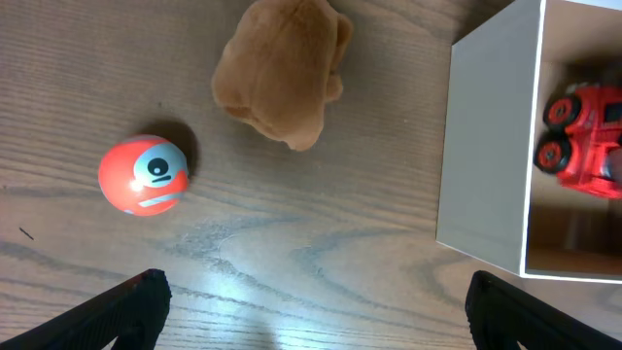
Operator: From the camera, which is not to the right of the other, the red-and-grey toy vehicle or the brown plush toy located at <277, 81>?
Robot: the brown plush toy
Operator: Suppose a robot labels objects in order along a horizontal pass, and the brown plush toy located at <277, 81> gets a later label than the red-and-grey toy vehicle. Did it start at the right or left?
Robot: right
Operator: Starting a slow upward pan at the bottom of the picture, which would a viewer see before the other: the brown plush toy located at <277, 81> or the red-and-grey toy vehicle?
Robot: the red-and-grey toy vehicle
